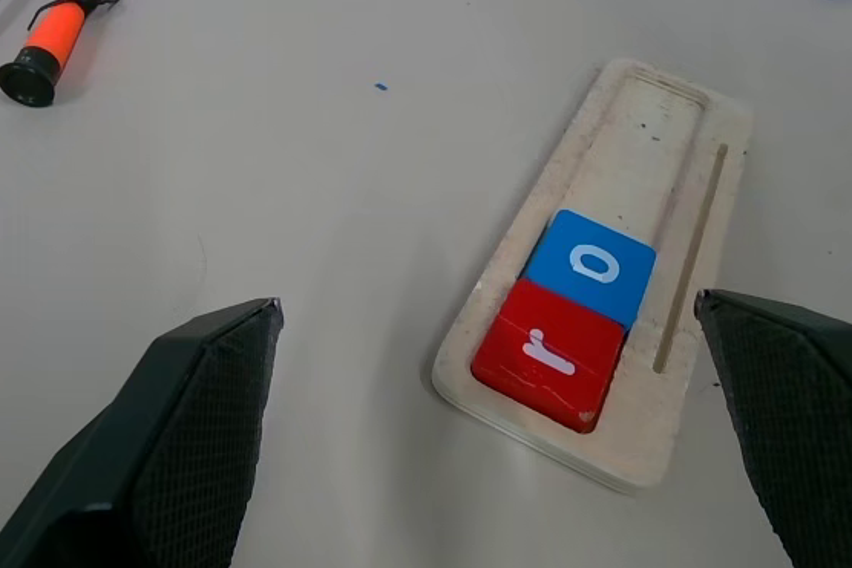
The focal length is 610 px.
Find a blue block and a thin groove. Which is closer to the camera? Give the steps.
Blue block: at (584, 262), depth ≈ 17.5 cm
Thin groove: at (724, 150), depth ≈ 22.0 cm
Depths: 17.5 < 22.0
Closer: blue block
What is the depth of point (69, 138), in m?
0.189
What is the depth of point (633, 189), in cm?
20.2
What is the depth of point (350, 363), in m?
0.154
